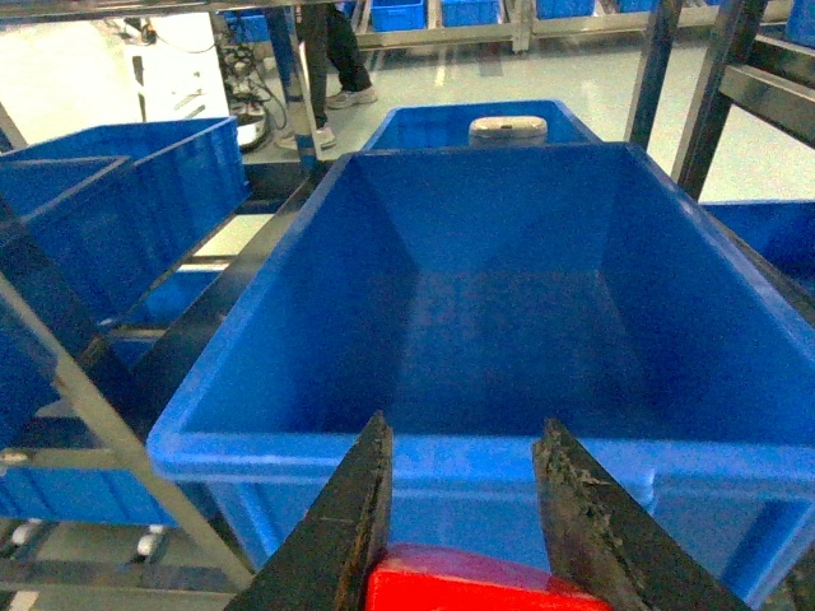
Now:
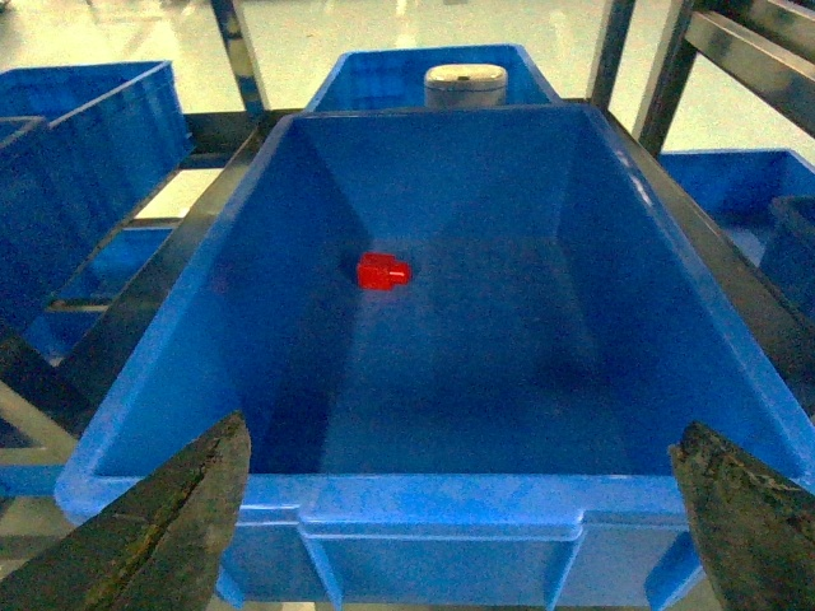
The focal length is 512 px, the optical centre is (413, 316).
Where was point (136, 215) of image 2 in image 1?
[195, 253]
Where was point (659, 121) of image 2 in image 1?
[696, 169]
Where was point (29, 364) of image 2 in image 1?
[109, 365]
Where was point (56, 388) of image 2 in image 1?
[126, 391]
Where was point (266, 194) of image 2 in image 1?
[328, 216]
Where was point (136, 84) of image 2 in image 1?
[206, 135]
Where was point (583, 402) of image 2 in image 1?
[635, 420]
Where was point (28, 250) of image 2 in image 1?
[105, 272]
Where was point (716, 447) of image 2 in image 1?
on the gripper
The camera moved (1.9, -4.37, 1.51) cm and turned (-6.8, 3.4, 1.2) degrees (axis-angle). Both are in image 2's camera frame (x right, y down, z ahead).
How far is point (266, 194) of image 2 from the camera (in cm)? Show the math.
In image 1: (328, 216)
Lens distortion: small
Without the rotation = (328, 216) rotated by (6.8, -3.4, -1.2) degrees = (290, 152)
Shift in y = 152 - 194 = -42 px
Pixels from centre = 152 - 316 = -164 px
Depth = (focal length * move down - pixels from centre * move ahead) / shift = (512 * (-4.37) - (-164) * 1.51) / (-42) = (-2237.44 - (-247.64)) / (-42) = -1989.8 / (-42) = 47.4 cm
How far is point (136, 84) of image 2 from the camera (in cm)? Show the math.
In image 1: (206, 135)
Lens distortion: small
Without the rotation = (206, 135) rotated by (6.8, -3.4, -1.2) degrees = (153, 62)
Shift in y = 62 - 84 = -22 px
Pixels from centre = 62 - 316 = -254 px
Depth = (focal length * move down - pixels from centre * move ahead) / shift = (512 * (-4.37) - (-254) * 1.51) / (-22) = (-2237.44 - (-383.54)) / (-22) = -1853.9 / (-22) = 84.3 cm
